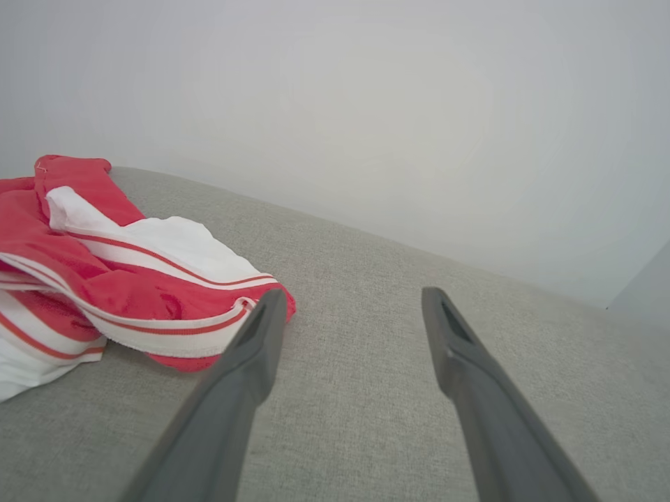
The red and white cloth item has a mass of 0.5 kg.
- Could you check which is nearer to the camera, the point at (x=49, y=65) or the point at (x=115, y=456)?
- The point at (x=115, y=456)
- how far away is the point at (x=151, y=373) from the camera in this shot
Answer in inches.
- 9.0 in
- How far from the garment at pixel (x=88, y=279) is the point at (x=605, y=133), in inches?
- 28.1 in
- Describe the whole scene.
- A crumpled red and white piece of clothing or cloth with striped trim lies at the left on a grey, fabric-like surface. Two dark gripper fingers reach in from the bottom, and a plain pale wall fills the background. The rest of the surface is bare.
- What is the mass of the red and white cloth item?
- The red and white cloth item has a mass of 0.5 kg.
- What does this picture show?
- It shows a robot gripper's two dark fingers over a grey surface, with a rumpled red and white cloth item to the left.
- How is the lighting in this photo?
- Soft, even and fairly muted
